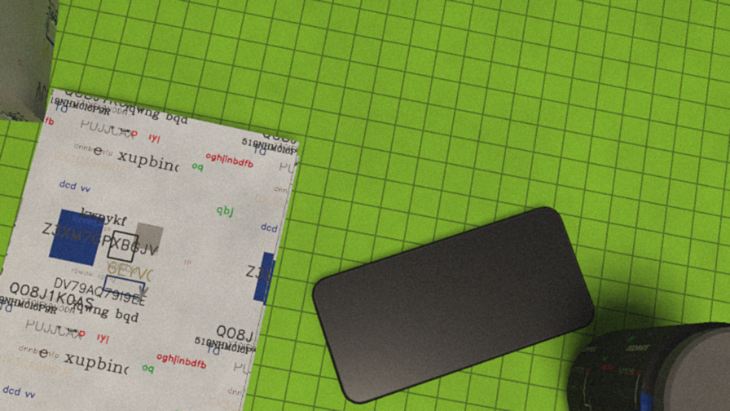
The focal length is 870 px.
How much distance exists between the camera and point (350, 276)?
0.50 m

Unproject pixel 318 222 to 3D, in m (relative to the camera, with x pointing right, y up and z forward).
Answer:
(-0.027, -0.010, 0.508)

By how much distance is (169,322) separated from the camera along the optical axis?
1.504ft

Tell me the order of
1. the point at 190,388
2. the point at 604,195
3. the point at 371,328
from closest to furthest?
the point at 190,388 < the point at 371,328 < the point at 604,195

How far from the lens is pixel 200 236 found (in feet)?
1.53

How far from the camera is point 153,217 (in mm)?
467

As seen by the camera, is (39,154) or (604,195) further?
(604,195)

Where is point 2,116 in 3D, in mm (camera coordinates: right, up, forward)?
(-206, 51, 496)

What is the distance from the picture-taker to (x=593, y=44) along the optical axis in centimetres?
53.9

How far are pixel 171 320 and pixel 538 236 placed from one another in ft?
0.70

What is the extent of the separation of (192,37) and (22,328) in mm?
193

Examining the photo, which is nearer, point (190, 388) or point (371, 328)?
point (190, 388)

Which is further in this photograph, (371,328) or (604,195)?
(604,195)

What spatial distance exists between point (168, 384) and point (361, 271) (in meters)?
0.12

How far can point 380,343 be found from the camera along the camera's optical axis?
0.49 meters

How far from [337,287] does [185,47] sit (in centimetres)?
17.0

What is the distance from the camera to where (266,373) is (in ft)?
1.61

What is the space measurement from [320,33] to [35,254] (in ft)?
0.68

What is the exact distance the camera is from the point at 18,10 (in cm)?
45.0

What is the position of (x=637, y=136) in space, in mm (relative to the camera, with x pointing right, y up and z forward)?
(166, 42, 531)

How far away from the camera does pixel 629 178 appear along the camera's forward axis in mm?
526

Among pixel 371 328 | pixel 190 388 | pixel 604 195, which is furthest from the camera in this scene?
pixel 604 195

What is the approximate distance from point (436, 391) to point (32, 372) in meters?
0.22
